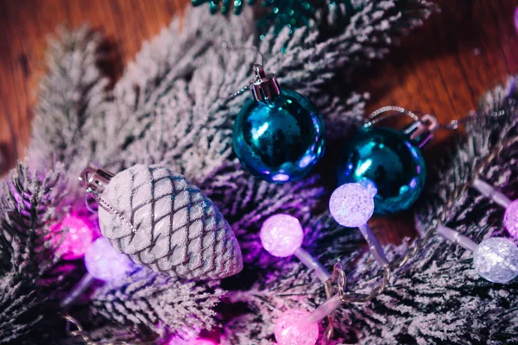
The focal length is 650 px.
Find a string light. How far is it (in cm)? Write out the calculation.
Pixel: (357, 213)
Endpoints: (343, 185), (384, 266)
Apparent span = √((384 − 343)² + (266 − 185)²) = 91 px
Physical span ≈ 4.0 cm
Distance = focal length × physical span / apparent span = 650 × 4.0 / 91 = 28.6 cm
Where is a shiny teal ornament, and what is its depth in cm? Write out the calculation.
Pixel: (278, 132)
Endpoints: (259, 65), (292, 181)
Apparent span = √((292 − 259)² + (181 − 65)²) = 121 px
Physical span ≈ 5.4 cm
Distance = focal length × physical span / apparent span = 650 × 5.4 / 121 = 29.0 cm
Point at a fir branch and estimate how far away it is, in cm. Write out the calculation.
Pixel: (69, 101)
Endpoints: (59, 161), (83, 27)
Apparent span = √((83 − 59)² + (161 − 27)²) = 136 px
Physical span ≈ 7.1 cm
Distance = focal length × physical span / apparent span = 650 × 7.1 / 136 = 33.9 cm
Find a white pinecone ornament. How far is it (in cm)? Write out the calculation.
Pixel: (164, 223)
Endpoints: (83, 173), (240, 270)
Apparent span = √((240 − 83)² + (270 − 173)²) = 185 px
Physical span ≈ 7.8 cm
Distance = focal length × physical span / apparent span = 650 × 7.8 / 185 = 27.4 cm
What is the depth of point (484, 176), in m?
0.30
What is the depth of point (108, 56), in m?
0.37
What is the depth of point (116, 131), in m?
0.32
